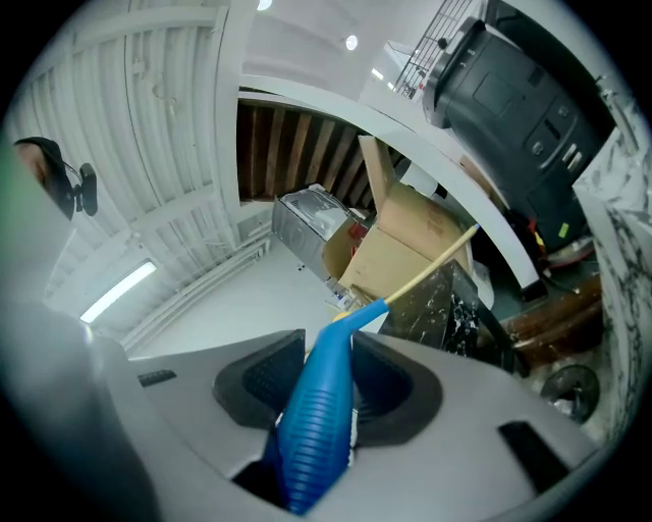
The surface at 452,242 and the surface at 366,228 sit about 0.638 metres from each other.
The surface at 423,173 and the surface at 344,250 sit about 0.911 metres from each other.
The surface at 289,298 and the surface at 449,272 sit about 2.646 metres from each other.
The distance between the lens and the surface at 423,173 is 1.030 metres.
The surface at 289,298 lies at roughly 2.718 metres from the camera.
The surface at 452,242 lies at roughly 0.524 metres from the camera.
